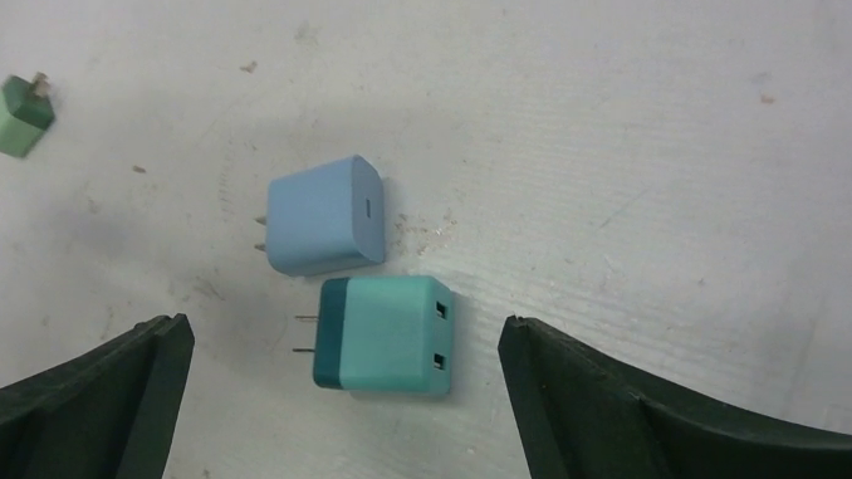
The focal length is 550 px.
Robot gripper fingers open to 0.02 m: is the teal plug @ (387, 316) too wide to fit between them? Yes
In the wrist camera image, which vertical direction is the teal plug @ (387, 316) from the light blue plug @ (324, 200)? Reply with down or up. Down
